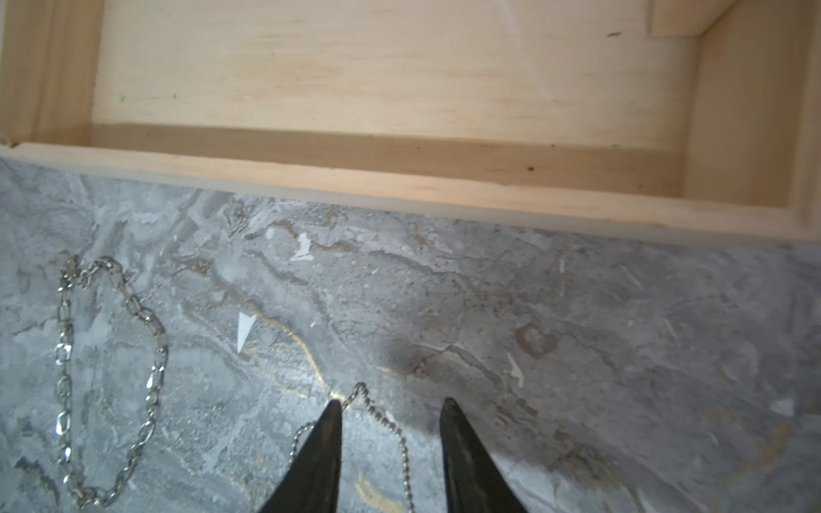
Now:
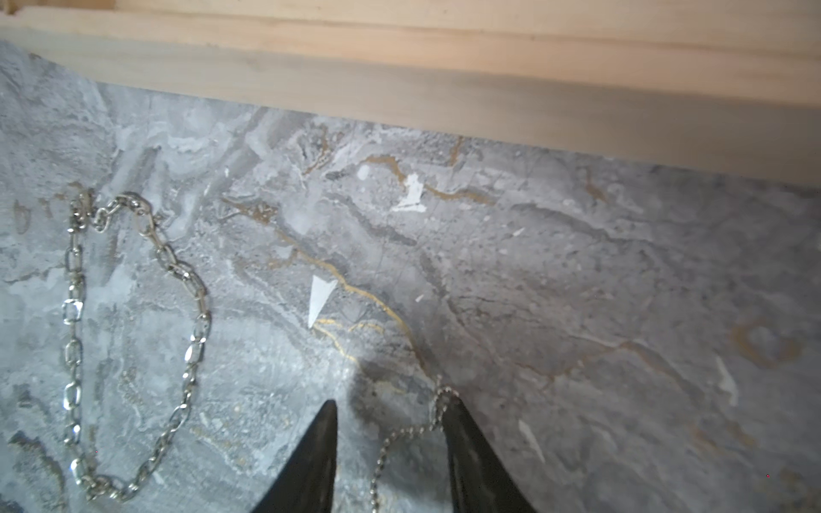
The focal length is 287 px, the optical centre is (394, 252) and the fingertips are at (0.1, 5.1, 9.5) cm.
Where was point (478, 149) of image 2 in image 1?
[344, 213]
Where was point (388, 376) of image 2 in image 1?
[295, 386]
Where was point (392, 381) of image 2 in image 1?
[298, 389]
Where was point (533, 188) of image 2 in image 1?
[382, 239]
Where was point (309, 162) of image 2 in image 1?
[232, 227]
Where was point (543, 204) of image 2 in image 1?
[388, 250]
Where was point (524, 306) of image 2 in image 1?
[382, 325]
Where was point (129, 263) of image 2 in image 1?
[106, 311]
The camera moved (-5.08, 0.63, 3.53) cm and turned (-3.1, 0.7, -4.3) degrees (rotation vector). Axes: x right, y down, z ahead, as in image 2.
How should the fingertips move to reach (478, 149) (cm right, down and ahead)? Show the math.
In image 1: (344, 213)
Lens distortion: small
Corrected for the turn = (344, 213) rotated by (3.1, -0.7, 4.3) degrees = (344, 193)
Shift in x = 344 - 478 = -134 px
Pixels from centre = 344 - 394 = -50 px
Depth = (focal length × move right - pixels from centre × move ahead) / shift = (287 × (-5.08) - (-50) × 3.53) / (-134) = (-1457.96 - (-176.5)) / (-134) = -1281.46 / (-134) = 9.6 cm
Right of the camera ≈ 2.8 cm
Down from the camera ≈ -3.2 cm
Offset = (right, down, depth) - fingertips = (2.8, -3.2, 9.6) - (0.1, 5.1, 9.5) = (2.7, -8.3, 0.1) cm
Between the fingers? no
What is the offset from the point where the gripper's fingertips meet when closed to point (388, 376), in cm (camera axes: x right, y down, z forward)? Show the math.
In image 1: (295, 386)
Lens distortion: small
Corrected for the turn = (295, 386) rotated by (3.1, -0.7, 4.3) degrees = (284, 360)
Shift in x = 284 - 388 = -104 px
Pixels from centre = 284 - 394 = -110 px
Depth = (focal length × move right - pixels from centre × move ahead) / shift = (287 × (-5.08) - (-110) × 3.53) / (-104) = (-1457.96 - (-388.3)) / (-104) = -1069.66 / (-104) = 10.3 cm
Right of the camera ≈ -0.2 cm
Down from the camera ≈ 4.2 cm
Offset = (right, down, depth) - fingertips = (-0.2, 4.2, 10.3) - (0.1, 5.1, 9.5) = (-0.3, -0.9, 0.8) cm
Between the fingers? maybe
